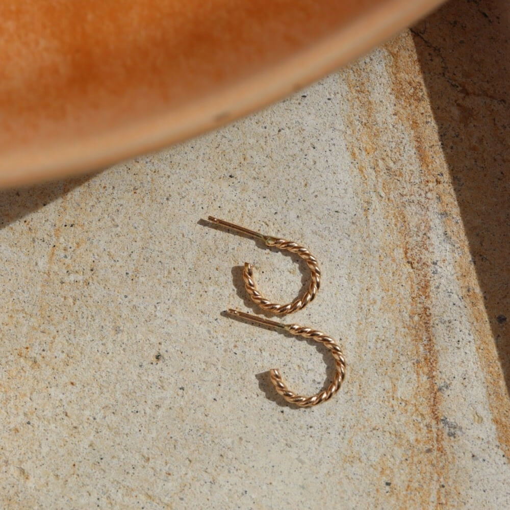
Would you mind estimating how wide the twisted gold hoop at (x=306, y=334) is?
0.5 inches
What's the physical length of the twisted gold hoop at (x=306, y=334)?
0.8 inches
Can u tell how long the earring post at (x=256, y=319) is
0.4 inches
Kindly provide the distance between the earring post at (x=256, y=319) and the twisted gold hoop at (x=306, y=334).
0.3 inches
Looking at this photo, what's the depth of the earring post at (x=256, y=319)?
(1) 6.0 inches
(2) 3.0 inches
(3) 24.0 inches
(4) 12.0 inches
1
